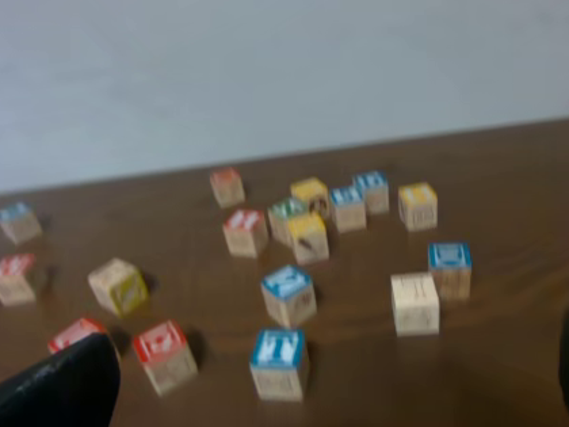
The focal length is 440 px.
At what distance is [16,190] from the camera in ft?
2.151

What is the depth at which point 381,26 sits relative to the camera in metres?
0.537

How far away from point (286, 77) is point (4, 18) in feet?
1.074

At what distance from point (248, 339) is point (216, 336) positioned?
0.088 ft

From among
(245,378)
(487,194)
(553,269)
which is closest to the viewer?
(245,378)

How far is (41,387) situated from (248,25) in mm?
531

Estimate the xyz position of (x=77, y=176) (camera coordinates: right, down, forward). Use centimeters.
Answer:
(-28.3, -5.1, 64.4)

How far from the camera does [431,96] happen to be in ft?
1.907

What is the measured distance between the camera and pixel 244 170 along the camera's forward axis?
601 mm

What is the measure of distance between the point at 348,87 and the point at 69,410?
54.9 cm

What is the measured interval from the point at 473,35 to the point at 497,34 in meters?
0.033

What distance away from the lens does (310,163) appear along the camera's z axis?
586mm

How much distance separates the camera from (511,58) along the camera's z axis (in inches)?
21.83

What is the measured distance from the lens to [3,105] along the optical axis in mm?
593

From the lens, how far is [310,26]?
53.9 cm

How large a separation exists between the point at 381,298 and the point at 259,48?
360mm

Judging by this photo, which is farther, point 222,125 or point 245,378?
point 222,125

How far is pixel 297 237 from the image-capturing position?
388 millimetres

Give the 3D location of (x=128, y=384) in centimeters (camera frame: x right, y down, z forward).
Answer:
(-10.8, 11.9, 32.1)

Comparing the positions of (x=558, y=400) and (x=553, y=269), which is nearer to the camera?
(x=558, y=400)

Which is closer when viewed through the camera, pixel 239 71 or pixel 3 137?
pixel 239 71

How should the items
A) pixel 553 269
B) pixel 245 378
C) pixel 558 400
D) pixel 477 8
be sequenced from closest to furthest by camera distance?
pixel 558 400 < pixel 245 378 < pixel 553 269 < pixel 477 8

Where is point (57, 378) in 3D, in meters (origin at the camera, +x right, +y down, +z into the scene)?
(-0.037, 0.028, 0.077)
